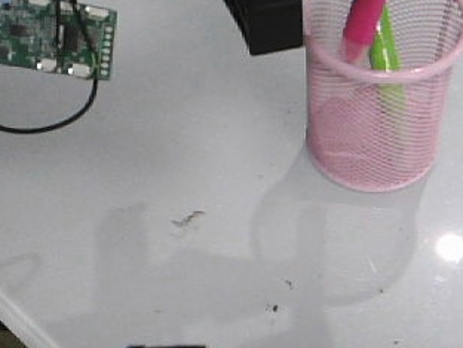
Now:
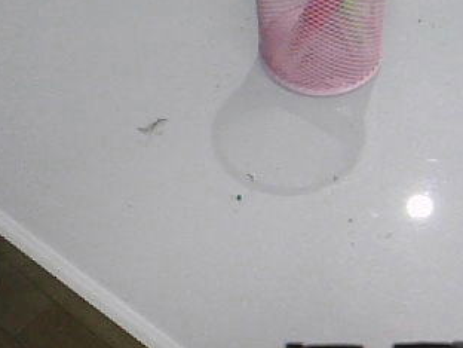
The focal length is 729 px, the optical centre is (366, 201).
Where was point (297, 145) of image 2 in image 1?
[341, 247]
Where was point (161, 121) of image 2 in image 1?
[197, 214]
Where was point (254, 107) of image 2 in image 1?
[297, 201]
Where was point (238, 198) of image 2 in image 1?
[273, 307]
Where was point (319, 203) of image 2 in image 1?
[362, 317]
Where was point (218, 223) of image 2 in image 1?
[250, 336]
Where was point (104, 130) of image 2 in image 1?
[136, 219]
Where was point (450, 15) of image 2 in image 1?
out of view
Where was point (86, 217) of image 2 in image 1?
[109, 320]
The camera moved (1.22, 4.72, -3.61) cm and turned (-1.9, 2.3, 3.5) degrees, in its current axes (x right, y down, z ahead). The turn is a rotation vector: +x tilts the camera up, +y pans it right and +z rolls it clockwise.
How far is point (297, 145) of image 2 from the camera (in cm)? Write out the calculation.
Match in image 1: (341, 247)
Lens distortion: small
With the camera's turn undone = (341, 247) rotated by (1.9, -2.3, -3.5) degrees = (314, 225)
Parallax in y = 225 - 145 = 80 px
Pixels from centre = 225 - 201 = 24 px
Depth = (focal length × move down - pixels from centre × move ahead) / parallax = (729 × 4.72 - 24 × (-3.61)) / 80 = (3440.88 - (-86.64)) / 80 = 3527.52 / 80 = 44.1 cm
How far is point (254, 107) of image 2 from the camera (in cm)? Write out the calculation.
Match in image 1: (297, 201)
Lens distortion: small
With the camera's turn undone = (297, 201) rotated by (1.9, -2.3, -3.5) degrees = (267, 182)
Parallax in y = 182 - 107 = 75 px
Pixels from centre = 182 - 201 = -19 px
Depth = (focal length × move down - pixels from centre × move ahead) / parallax = (729 × 4.72 - (-19) × (-3.61)) / 75 = (3440.88 - 68.59) / 75 = 3372.29 / 75 = 45.0 cm
